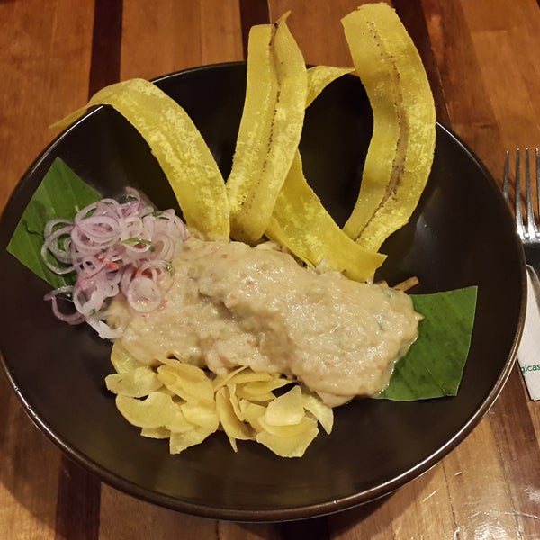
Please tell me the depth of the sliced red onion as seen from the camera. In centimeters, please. 43.9
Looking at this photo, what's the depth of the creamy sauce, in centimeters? 41.5
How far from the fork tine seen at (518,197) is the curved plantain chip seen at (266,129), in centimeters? 15.3
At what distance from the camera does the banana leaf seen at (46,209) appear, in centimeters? 44.5
